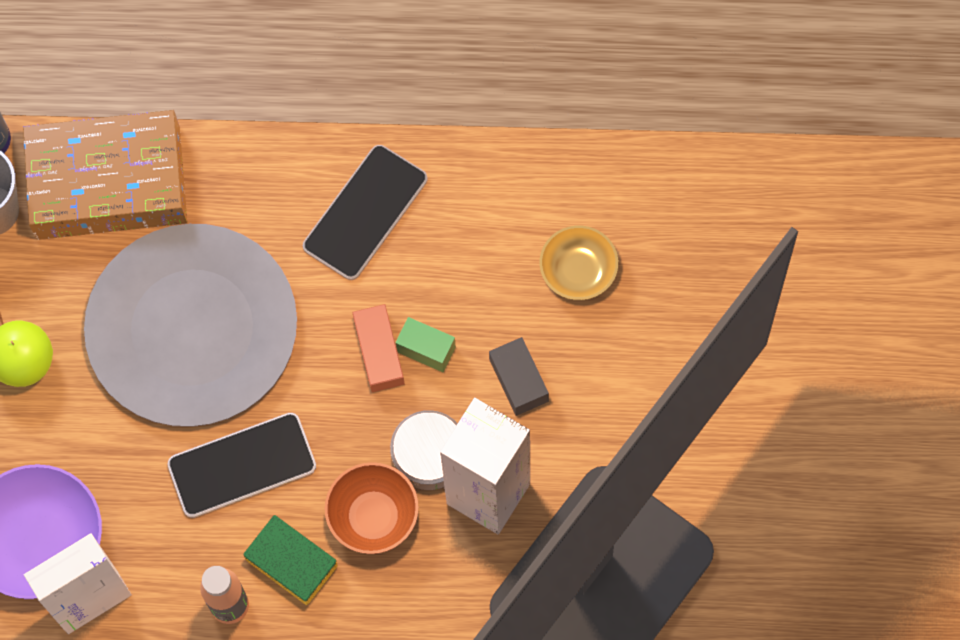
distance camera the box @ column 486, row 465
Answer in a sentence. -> The camera is separated from the box @ column 486, row 465 by 267 cm.
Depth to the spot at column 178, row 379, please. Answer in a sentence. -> The camera is separated from the spot at column 178, row 379 by 293 cm.
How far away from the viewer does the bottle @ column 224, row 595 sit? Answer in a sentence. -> The bottle @ column 224, row 595 appears at a camera distance of 275 cm.
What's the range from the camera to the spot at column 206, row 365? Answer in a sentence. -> The spot at column 206, row 365 appears at a camera distance of 294 cm.
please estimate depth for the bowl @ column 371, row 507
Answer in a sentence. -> Looking through the camera, the bowl @ column 371, row 507 is about 288 cm away.
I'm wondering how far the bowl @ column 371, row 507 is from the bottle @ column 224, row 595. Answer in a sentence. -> The direct distance between the bottle @ column 224, row 595 and the bowl @ column 371, row 507 works out to 22 cm.
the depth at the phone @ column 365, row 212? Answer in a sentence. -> Along the camera's viewing axis, the phone @ column 365, row 212 is 299 cm out.
